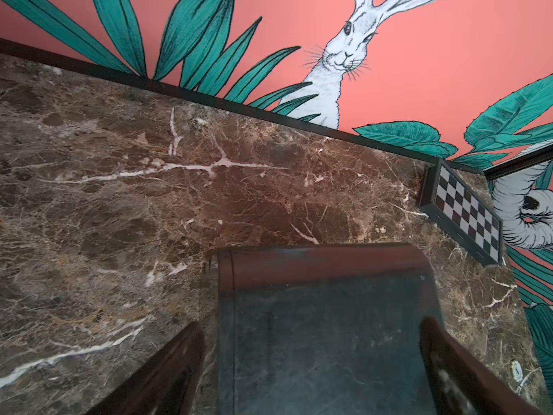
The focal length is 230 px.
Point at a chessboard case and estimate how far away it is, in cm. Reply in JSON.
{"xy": [428, 208], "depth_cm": 50.4}
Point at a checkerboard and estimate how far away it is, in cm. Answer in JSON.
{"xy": [449, 202], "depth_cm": 52.1}
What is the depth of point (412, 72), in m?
0.391
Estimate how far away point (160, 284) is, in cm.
27.1
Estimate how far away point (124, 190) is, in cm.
28.1
